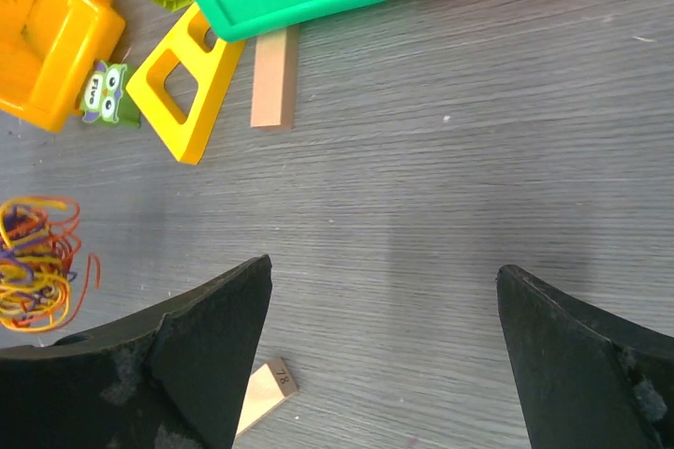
<question>Making a two-panel strip of the small tan wooden block near (278, 42) and the green owl block near (108, 105) arranged as they are in the photo, which panel goes on the right, the green owl block near (108, 105) or the small tan wooden block near (278, 42)?</question>
<answer>the small tan wooden block</answer>
<question>Which side of the green owl block near (108, 105) is the small tan wooden block near (278, 42) on, left or right?</question>
<answer>right</answer>
